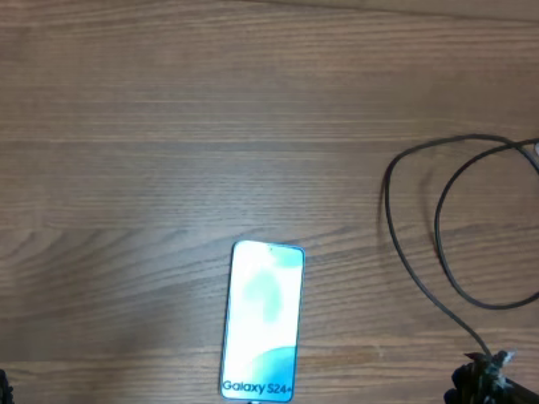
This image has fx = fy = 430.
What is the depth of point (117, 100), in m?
0.448
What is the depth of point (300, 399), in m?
0.446
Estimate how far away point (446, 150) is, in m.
0.505
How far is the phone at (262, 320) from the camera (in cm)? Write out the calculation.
Real span ~ 15.9 cm
Edge pixels: (255, 400), (270, 243)
Span in the image = sqrt((270 - 255)**2 + (400 - 243)**2) = 158 px
Distance = focal length * real span / span in the image = 430 * 15.9 / 158 = 43.3 cm
